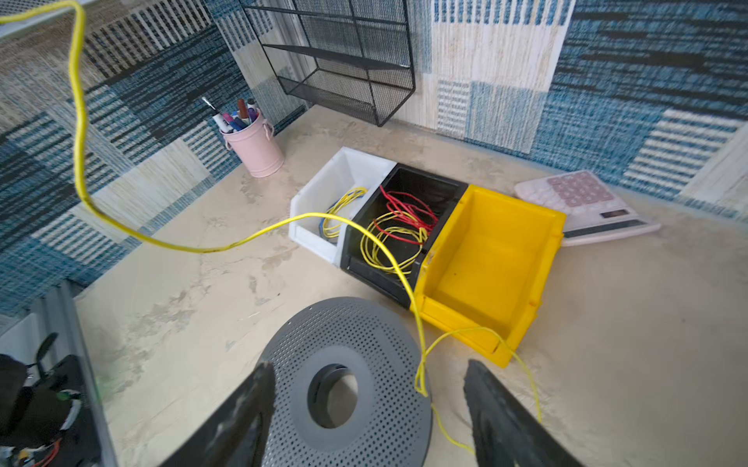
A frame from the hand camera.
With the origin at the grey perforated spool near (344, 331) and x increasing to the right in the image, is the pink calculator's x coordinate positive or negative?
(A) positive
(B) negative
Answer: A
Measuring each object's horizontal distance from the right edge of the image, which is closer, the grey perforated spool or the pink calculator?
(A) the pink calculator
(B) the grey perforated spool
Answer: A
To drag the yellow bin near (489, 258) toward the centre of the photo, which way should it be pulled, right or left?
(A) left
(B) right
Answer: A
